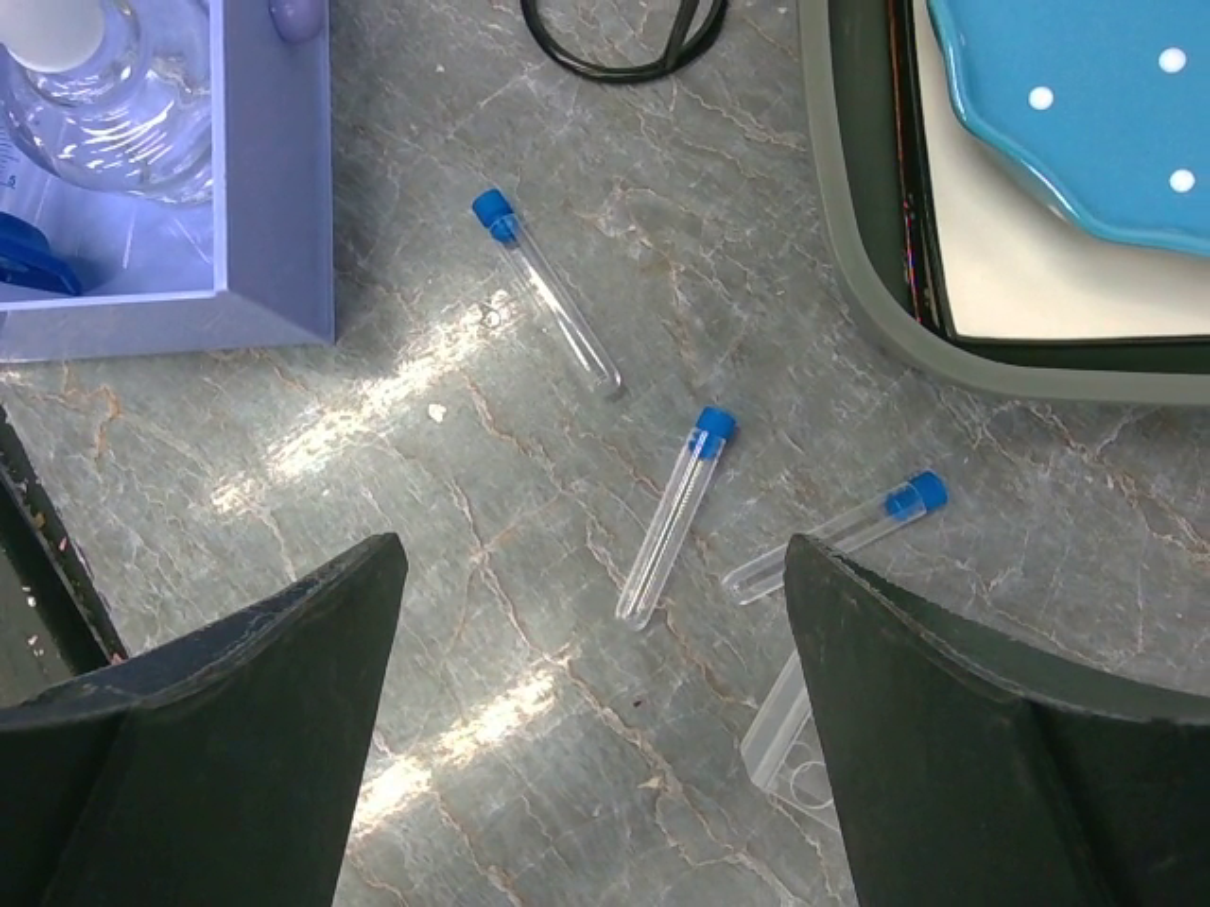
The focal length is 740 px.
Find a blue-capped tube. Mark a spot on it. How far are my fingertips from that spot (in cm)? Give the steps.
Where the fingertips would meet: at (592, 558), depth ≈ 14.9 cm
Blue-capped tube: at (711, 433), depth ≈ 26.3 cm
Forward = object depth - fingertip depth = 26.3 - 14.9 = 11.4 cm
Right of the fingertips ≈ 4.1 cm
Down from the fingertips ≈ -2.8 cm
Straight-line distance = √(forward² + right² + down²) = √(11.4² + 4.1² + (-2.8)²) = 12.4 cm
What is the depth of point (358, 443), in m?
0.28
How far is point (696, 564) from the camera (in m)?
0.27
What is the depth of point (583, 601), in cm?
27.2
